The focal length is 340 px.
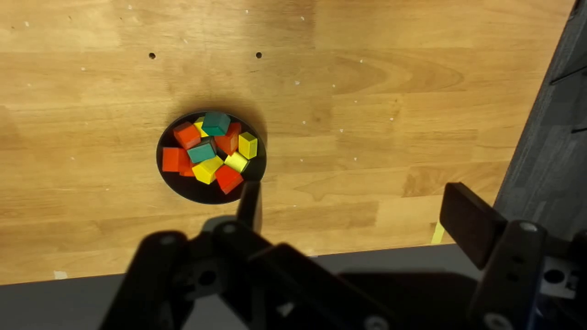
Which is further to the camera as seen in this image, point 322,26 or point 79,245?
point 79,245

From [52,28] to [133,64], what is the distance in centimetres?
11.0

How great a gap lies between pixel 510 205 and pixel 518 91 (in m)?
1.615

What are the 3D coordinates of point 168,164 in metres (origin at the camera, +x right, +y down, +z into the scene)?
(-0.208, -0.004, 0.552)

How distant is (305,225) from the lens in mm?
714

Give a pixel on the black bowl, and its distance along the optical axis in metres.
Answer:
(182,186), 0.572 metres

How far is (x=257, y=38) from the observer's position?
0.516 metres

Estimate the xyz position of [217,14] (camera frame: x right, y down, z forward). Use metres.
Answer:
(-0.113, -0.223, 0.491)

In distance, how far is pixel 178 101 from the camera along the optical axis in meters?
0.547

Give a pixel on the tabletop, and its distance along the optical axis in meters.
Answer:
(367, 123), 0.614 meters

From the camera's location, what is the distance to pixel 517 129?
0.664 m

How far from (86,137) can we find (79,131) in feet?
0.047

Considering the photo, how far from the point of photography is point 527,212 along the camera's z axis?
1998 millimetres

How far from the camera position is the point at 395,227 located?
75.2 centimetres

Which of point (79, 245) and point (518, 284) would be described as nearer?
point (518, 284)

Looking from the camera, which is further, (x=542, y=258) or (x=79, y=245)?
(x=79, y=245)

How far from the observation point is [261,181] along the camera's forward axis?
645 millimetres

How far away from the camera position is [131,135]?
567 mm

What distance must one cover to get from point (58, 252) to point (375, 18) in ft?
2.397
